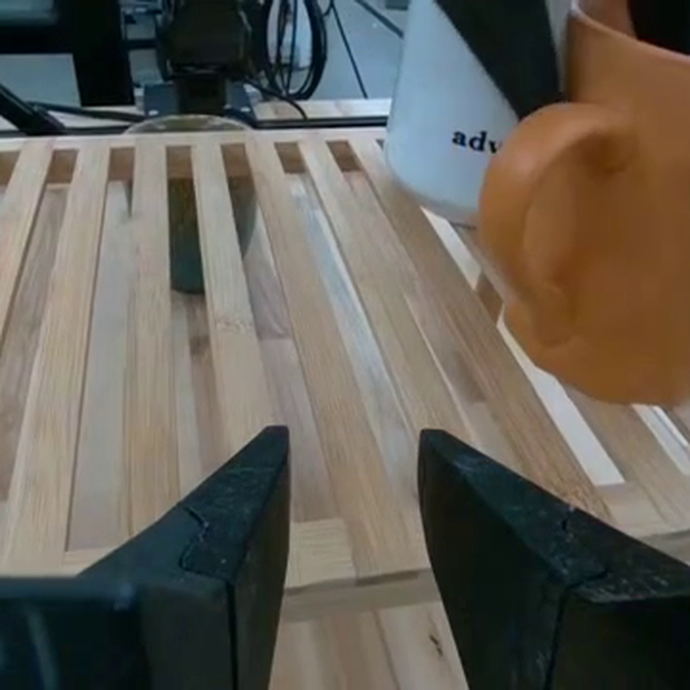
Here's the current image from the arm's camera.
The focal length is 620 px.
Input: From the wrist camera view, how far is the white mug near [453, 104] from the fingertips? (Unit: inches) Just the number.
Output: 6.7
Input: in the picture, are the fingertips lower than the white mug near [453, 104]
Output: yes
